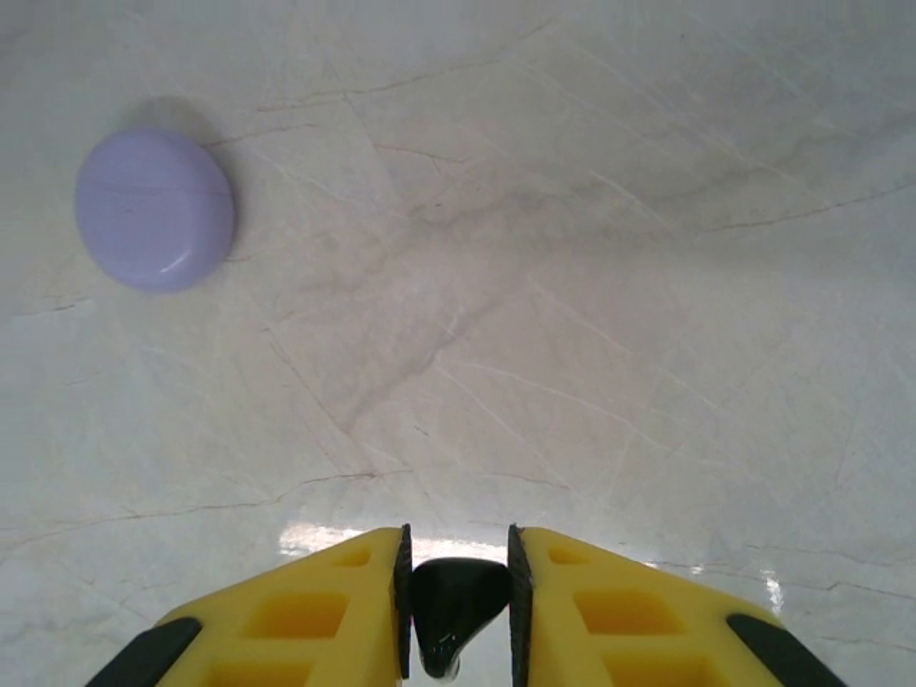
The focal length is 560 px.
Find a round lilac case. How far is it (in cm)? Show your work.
Position in the image: (153, 196)
Endpoints: (154, 129), (154, 291)
Size in pixels = 291 - 129 = 162 px
Real size ≈ 4.7 cm
Distance from the camera = focal length * real size / size in pixels = 560 * 4.7 / 162 = 16.2 cm
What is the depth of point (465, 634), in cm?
9.0
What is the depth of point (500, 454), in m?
0.172
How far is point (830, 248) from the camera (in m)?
0.143
